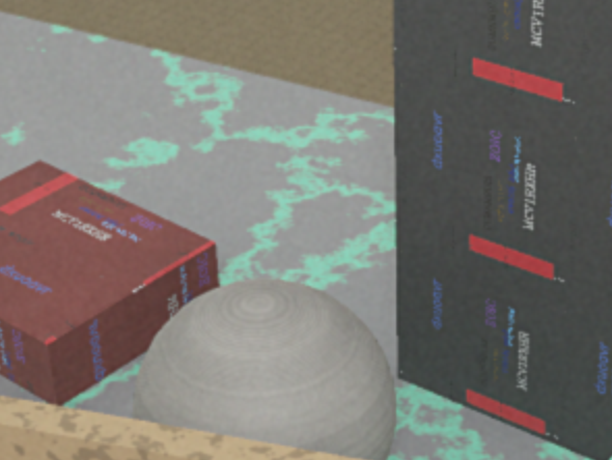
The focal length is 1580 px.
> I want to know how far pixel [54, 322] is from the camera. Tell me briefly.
Depth: 47.8 cm.
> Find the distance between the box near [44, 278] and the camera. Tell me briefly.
Maybe 49.8 cm.
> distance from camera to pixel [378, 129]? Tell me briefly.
About 62.4 cm from the camera.
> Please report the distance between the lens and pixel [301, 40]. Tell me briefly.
254.9 cm or so.
